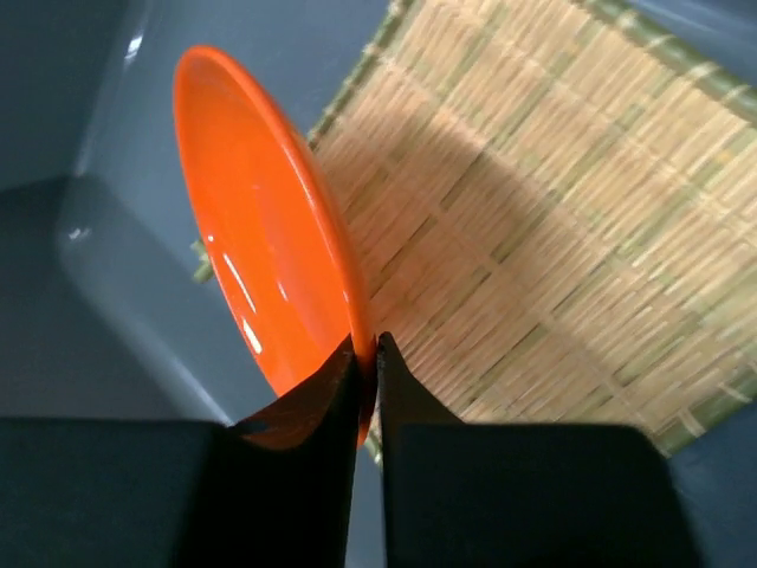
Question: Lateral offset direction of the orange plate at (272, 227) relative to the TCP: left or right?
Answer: left

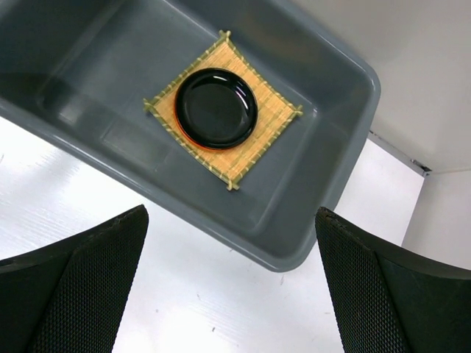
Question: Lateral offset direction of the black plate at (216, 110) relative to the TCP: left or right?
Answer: left

